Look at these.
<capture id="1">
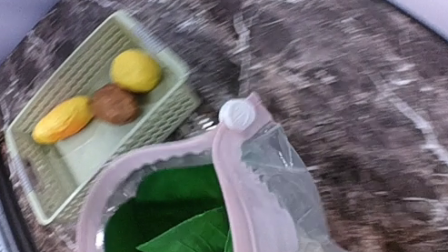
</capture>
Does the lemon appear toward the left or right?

Left.

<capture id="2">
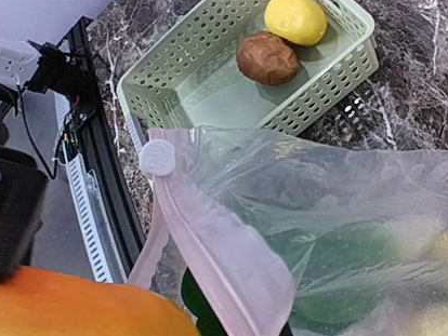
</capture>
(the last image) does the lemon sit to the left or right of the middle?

Right.

